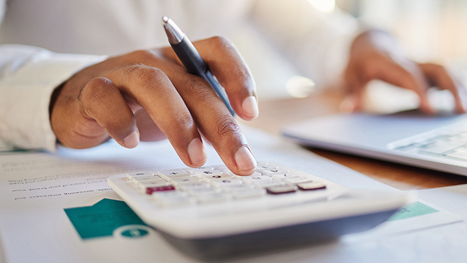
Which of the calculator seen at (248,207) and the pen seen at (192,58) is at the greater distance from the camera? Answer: pen
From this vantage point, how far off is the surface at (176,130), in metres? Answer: 0.338
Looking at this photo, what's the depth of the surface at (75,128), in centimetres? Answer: 40.8
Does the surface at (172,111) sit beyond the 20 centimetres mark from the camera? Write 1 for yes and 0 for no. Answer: 1
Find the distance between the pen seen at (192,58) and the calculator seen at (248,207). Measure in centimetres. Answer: 15.4
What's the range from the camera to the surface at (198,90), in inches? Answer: 14.6
